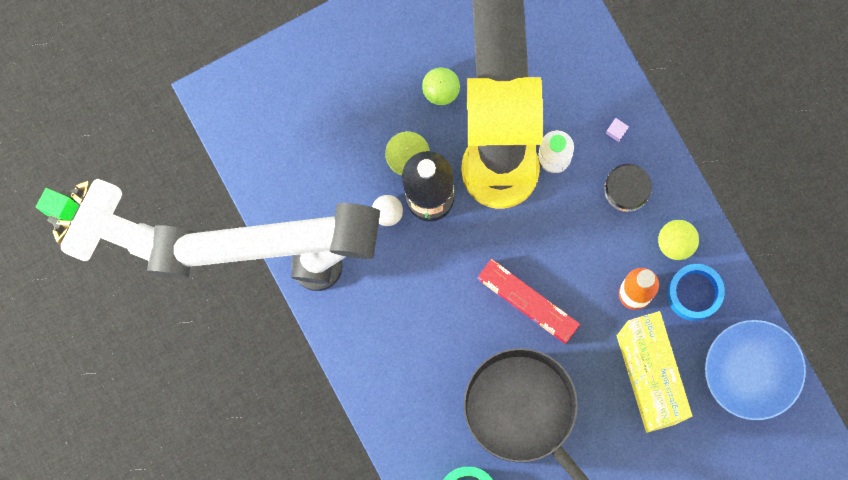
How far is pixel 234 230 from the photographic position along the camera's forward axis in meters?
3.186

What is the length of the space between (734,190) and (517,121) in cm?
141.2

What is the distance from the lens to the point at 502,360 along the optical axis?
3613 millimetres

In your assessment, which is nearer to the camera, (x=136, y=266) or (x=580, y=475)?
(x=580, y=475)

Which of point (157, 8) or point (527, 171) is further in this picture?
point (157, 8)

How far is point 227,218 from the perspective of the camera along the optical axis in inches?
175.47

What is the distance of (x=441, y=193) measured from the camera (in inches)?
134.65

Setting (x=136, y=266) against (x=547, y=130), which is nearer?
(x=547, y=130)

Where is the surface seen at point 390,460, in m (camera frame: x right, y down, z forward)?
(-0.061, 0.399, 3.597)

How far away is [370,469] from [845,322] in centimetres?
109.7

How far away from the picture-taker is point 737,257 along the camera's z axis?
3.634 meters

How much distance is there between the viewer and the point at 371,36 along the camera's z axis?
3.708 meters

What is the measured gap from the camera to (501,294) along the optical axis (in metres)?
3.599

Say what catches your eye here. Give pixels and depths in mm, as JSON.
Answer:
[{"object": "bowl", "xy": [755, 370], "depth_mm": 3600}, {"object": "box", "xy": [653, 372], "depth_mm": 3330}]

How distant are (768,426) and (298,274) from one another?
35.07 inches

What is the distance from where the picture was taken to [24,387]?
173.78 inches

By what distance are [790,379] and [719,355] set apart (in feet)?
0.437

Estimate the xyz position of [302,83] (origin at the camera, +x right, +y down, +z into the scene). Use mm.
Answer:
(-226, -291, 3699)
